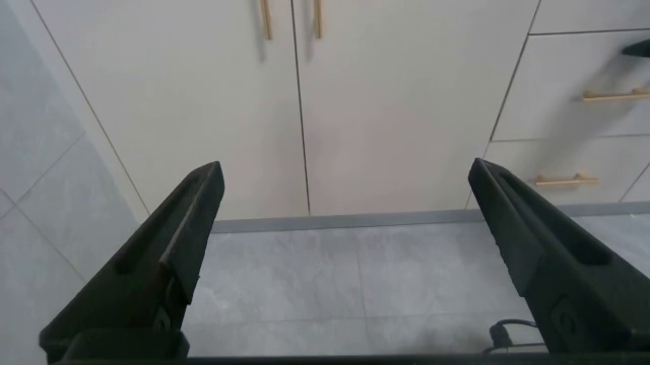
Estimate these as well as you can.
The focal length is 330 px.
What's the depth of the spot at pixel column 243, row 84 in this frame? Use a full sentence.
The spot at pixel column 243, row 84 has a depth from the camera of 598 millimetres.
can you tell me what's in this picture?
two black gripper fingers are in front of white cabinet doors and drawers with gold-coloured handles, with grey tiles below and a bit of black cable at the lower right.
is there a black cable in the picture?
yes, part of a black cable shows near the bottom right.
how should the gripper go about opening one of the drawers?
close the fingers around the middle of the bar handle and pull it straight out slowly.
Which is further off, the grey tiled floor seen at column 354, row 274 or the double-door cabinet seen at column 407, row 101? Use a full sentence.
Of the grey tiled floor seen at column 354, row 274 and the double-door cabinet seen at column 407, row 101, the more distant from the viewpoint is the grey tiled floor.
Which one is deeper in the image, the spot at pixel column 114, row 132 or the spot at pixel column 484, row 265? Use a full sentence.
Comparing the spot at pixel column 484, row 265 with the spot at pixel column 114, row 132, the object at greater depth is the spot at pixel column 484, row 265.
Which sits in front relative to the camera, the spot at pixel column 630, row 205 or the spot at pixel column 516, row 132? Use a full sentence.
Between the spot at pixel column 630, row 205 and the spot at pixel column 516, row 132, the one that comes first in depth is the spot at pixel column 516, row 132.
